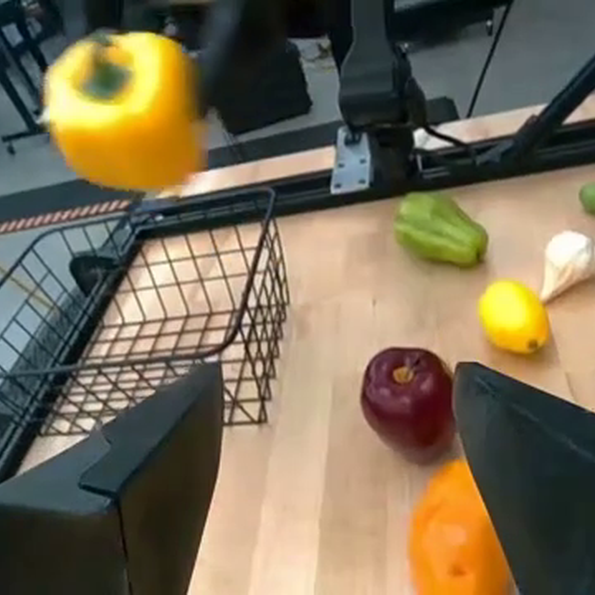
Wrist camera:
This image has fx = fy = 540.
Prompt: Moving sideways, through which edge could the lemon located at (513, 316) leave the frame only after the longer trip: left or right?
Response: left

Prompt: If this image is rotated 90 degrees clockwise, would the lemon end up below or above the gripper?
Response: below

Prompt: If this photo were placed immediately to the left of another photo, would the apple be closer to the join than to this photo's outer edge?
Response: yes

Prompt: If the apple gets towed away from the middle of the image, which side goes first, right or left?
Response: right

